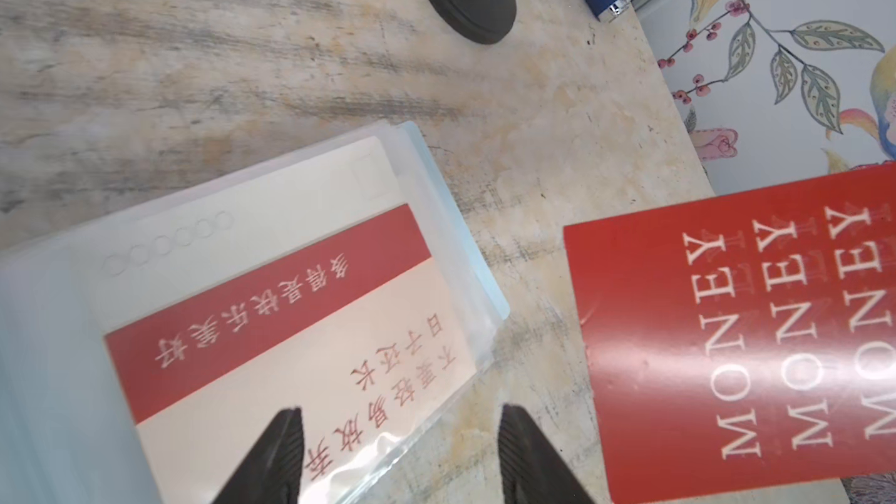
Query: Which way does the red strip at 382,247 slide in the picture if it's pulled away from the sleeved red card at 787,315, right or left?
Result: left
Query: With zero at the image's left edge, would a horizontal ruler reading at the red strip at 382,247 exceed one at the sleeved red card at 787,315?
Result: no
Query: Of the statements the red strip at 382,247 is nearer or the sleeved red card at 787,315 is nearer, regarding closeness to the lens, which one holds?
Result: the sleeved red card is nearer
